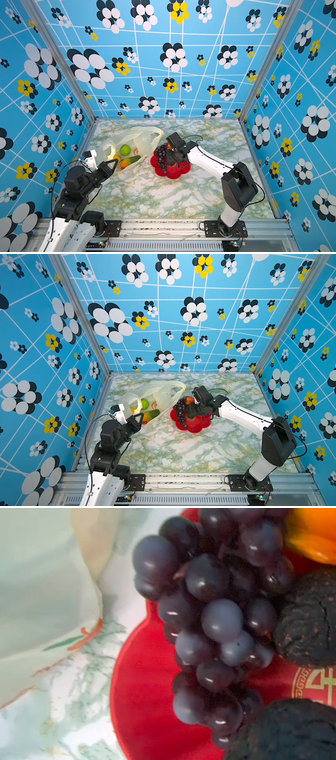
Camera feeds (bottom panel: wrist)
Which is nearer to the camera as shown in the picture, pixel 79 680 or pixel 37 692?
pixel 79 680

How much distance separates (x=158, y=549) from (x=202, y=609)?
2.9 cm

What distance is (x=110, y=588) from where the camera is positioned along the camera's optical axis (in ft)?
0.921

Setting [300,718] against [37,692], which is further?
[37,692]

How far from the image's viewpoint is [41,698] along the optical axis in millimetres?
321

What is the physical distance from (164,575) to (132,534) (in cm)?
14.2

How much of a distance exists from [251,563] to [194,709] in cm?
7.2

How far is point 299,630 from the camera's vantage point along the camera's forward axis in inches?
5.61

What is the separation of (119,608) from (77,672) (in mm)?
64

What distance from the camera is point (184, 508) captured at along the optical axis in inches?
9.55

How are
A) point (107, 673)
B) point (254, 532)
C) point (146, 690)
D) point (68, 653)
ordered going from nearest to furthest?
point (254, 532)
point (146, 690)
point (68, 653)
point (107, 673)

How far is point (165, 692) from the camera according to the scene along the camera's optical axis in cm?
21.2

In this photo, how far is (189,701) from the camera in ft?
0.512

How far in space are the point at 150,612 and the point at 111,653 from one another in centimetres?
9.3

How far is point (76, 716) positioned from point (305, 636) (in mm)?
216

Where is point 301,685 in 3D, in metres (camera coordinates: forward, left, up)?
(0.185, -0.084, -0.031)

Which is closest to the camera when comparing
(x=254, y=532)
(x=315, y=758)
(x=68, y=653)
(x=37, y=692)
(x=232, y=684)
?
(x=315, y=758)

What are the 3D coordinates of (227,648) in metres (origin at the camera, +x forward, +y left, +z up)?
(0.142, -0.027, -0.006)

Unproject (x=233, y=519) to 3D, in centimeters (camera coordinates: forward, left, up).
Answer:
(12.1, -2.6, 4.3)

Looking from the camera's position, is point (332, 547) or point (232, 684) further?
point (232, 684)

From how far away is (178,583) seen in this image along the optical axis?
0.467 ft

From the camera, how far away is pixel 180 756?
20.2 cm

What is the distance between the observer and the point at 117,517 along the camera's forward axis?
0.892ft
